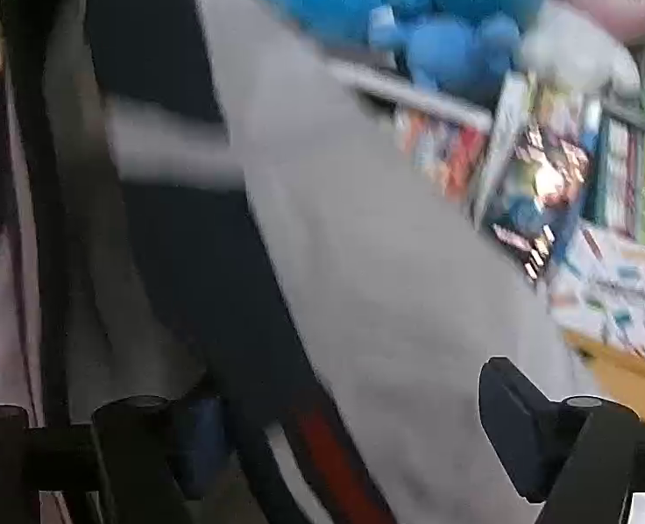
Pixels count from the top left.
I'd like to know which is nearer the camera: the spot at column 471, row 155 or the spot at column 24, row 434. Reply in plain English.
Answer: the spot at column 24, row 434
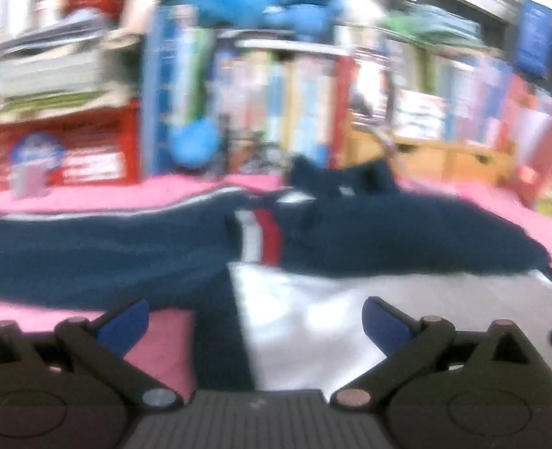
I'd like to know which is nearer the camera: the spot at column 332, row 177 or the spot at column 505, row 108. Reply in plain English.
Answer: the spot at column 332, row 177
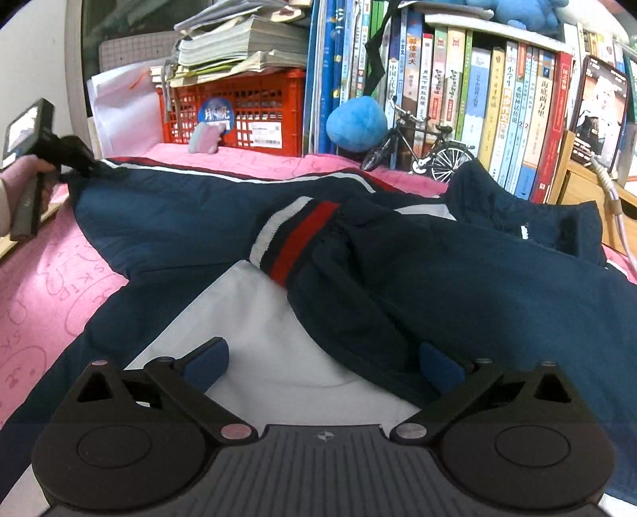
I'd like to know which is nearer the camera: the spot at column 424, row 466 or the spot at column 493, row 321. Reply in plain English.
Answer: the spot at column 424, row 466
